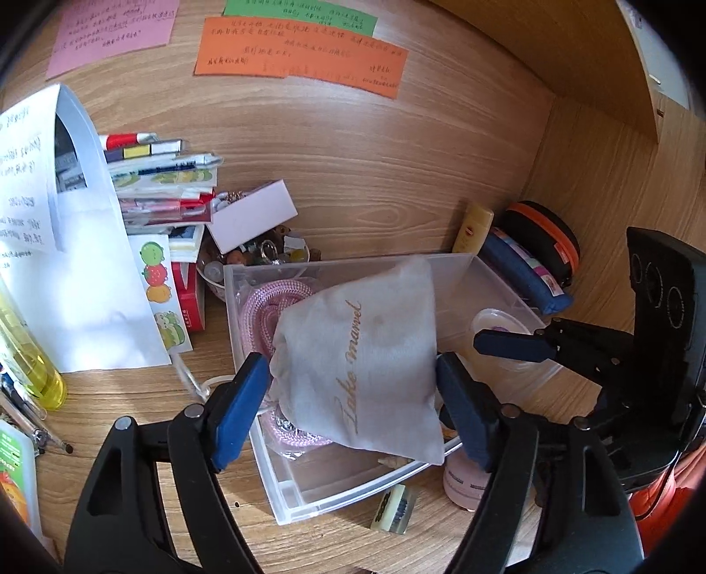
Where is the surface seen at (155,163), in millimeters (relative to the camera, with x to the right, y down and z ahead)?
(-142, -88, 141)

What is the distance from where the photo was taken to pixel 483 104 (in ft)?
0.935

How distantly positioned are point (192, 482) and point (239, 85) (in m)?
0.276

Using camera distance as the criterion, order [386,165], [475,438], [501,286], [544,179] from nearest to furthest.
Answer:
[475,438] → [501,286] → [386,165] → [544,179]

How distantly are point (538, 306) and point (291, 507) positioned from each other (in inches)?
14.59

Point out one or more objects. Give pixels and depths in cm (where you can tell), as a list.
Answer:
- yellow bottle (26, 366)
- white box (251, 216): 20.2 cm
- white cloth pouch (366, 362): 11.4 cm
- clear plastic bin (459, 270)
- pink rope coil (273, 304)
- white paper bag (66, 274)

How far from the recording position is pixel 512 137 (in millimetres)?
338

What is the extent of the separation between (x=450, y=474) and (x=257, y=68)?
357 mm

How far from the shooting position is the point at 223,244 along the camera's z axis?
20.1cm

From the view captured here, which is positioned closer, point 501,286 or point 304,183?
point 501,286

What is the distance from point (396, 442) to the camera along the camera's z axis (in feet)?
0.351

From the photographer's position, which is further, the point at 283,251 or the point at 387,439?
the point at 283,251

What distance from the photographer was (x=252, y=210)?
0.200m

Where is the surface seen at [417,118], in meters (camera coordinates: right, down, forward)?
(0.076, -0.200, 0.274)

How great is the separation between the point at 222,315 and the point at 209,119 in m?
0.190

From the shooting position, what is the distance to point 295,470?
0.492ft

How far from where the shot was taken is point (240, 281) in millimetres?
177

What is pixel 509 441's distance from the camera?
0.059 meters
